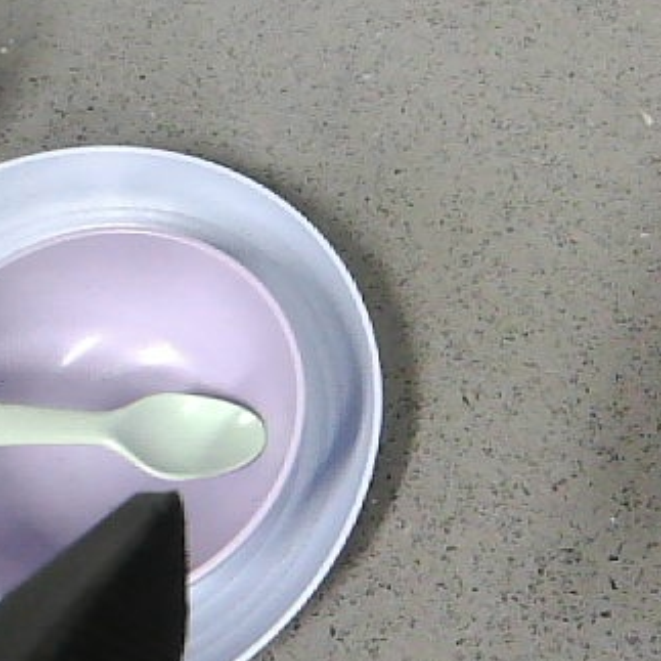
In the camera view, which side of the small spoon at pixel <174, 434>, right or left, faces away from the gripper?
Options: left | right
left
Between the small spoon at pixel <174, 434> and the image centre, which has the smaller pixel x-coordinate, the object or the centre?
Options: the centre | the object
the object
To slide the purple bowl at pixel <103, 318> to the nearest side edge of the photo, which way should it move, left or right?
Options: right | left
left
